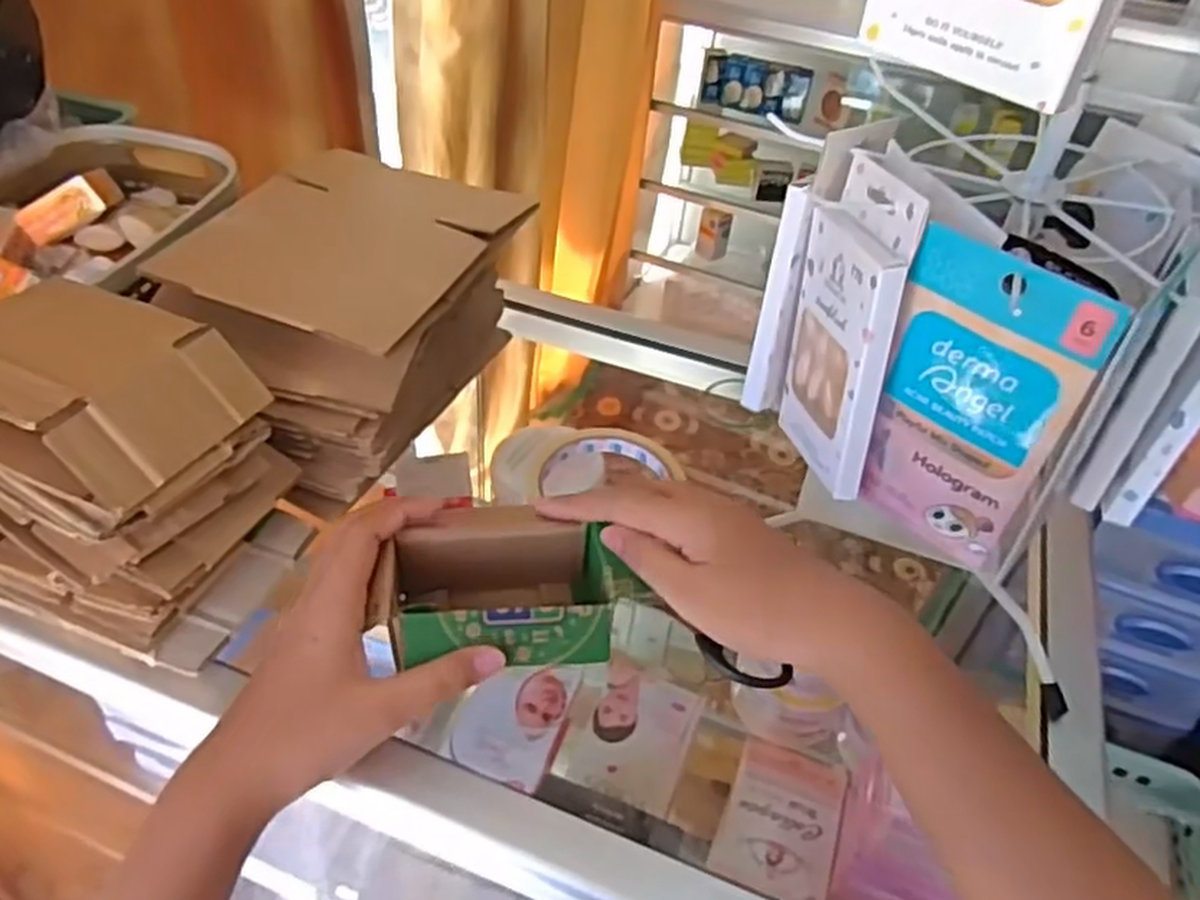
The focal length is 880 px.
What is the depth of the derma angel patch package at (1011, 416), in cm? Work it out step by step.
Opposite edges: (1044, 257), (900, 527)
Real size: about 13.0 cm
Size in the image = sqrt((1044 - 900)^2 + (527 - 257)^2) = 306 px
Distance from the camera = focal length * real size / size in the image = 880 * 13.0 / 306 = 37.4 cm
